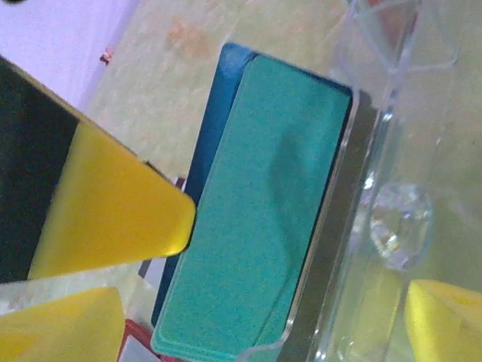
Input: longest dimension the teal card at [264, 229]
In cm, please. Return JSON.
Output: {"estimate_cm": 9}
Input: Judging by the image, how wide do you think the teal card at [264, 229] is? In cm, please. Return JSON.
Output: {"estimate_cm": 4}
